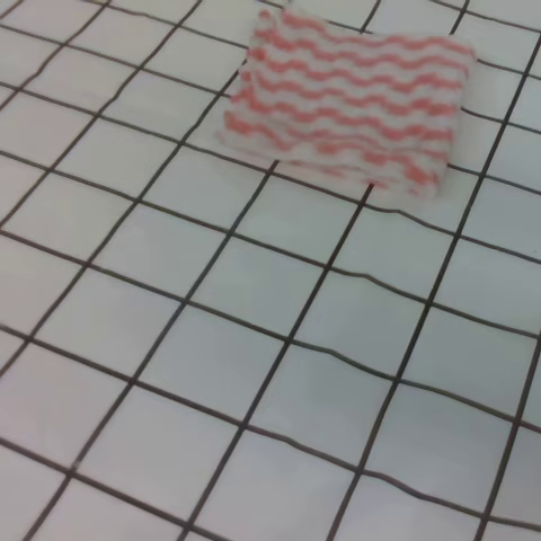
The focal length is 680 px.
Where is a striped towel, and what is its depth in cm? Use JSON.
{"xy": [331, 100], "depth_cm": 33.8}
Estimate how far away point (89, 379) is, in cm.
26.7
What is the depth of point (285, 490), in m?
0.247
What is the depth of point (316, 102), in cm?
33.8
